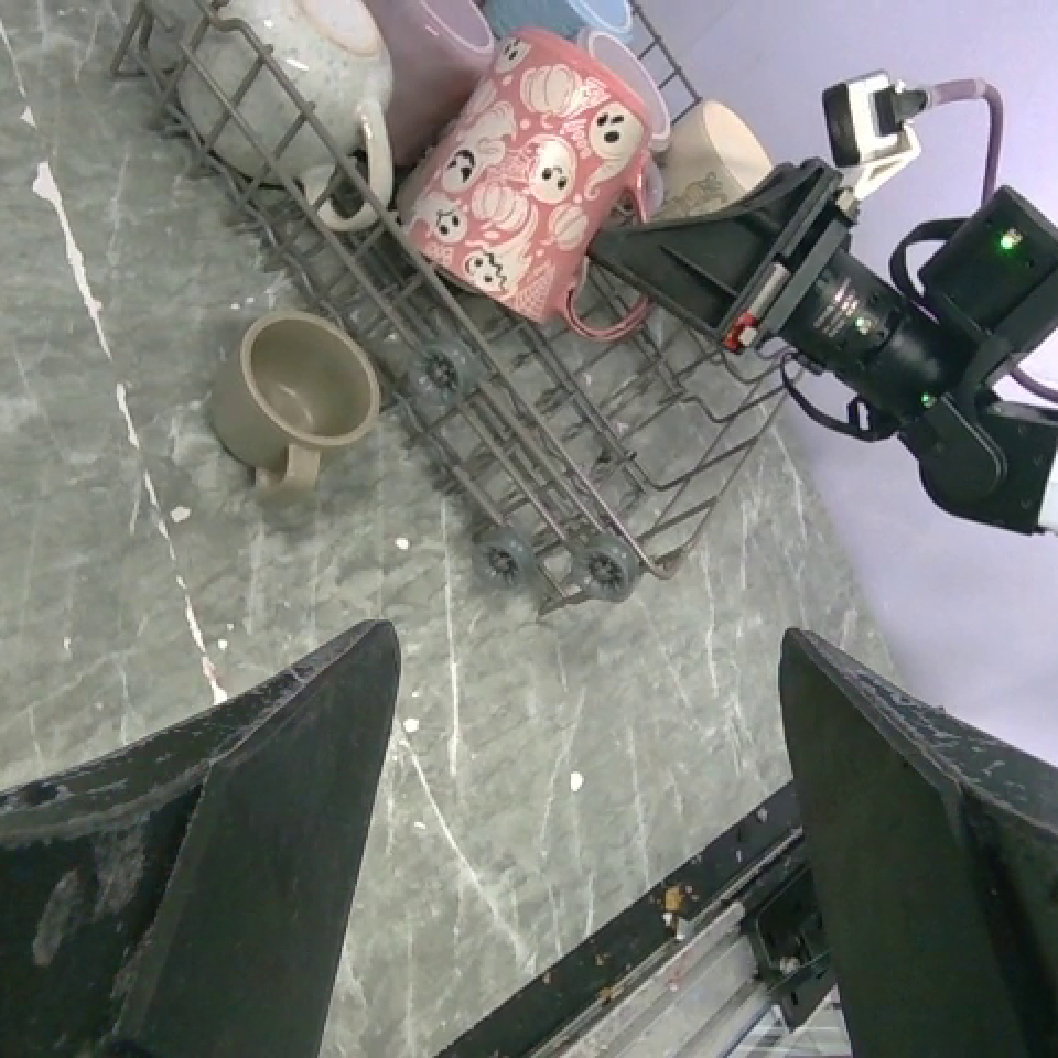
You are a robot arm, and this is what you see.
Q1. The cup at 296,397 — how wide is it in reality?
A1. 76 mm.

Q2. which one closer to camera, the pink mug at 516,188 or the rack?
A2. The pink mug.

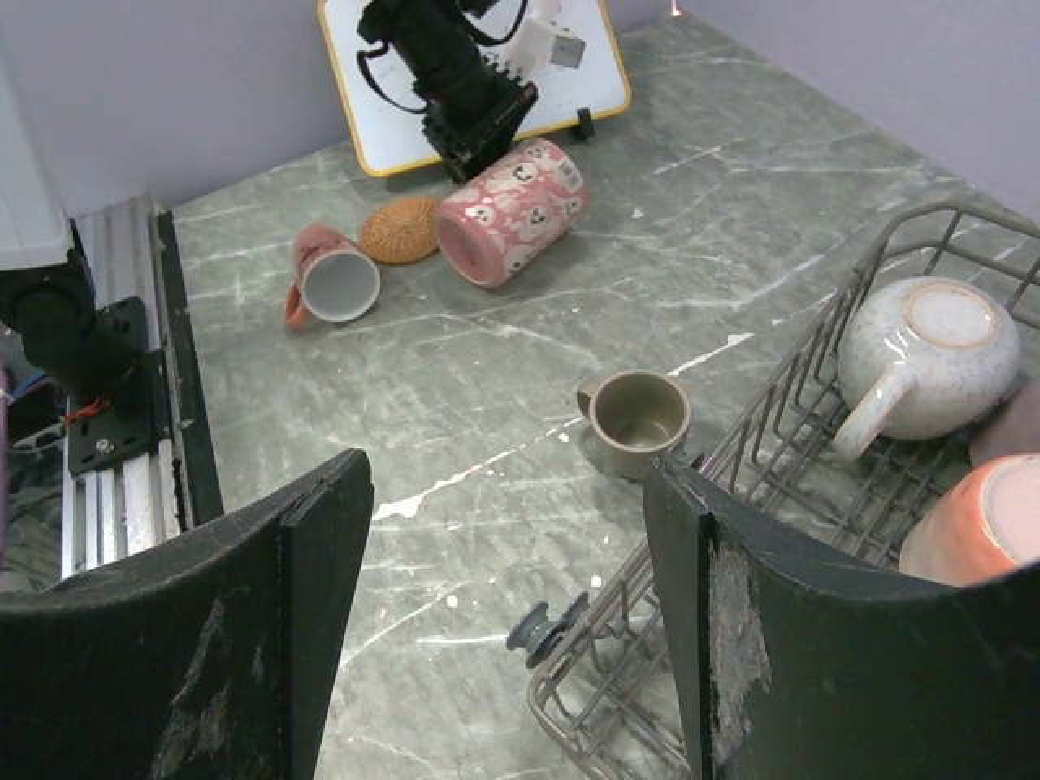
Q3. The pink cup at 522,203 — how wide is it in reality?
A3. 82 mm.

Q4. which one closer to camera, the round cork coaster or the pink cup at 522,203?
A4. The pink cup.

